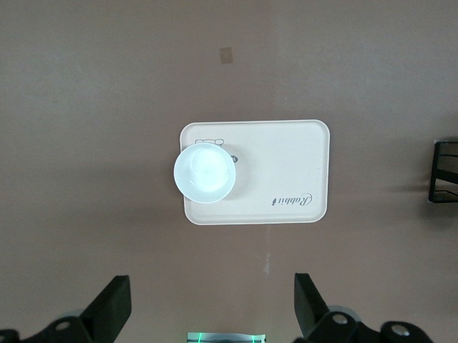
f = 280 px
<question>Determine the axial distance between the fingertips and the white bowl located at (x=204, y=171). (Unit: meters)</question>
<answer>It's 0.413 meters.</answer>
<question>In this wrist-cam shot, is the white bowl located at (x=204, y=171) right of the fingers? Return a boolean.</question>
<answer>false</answer>
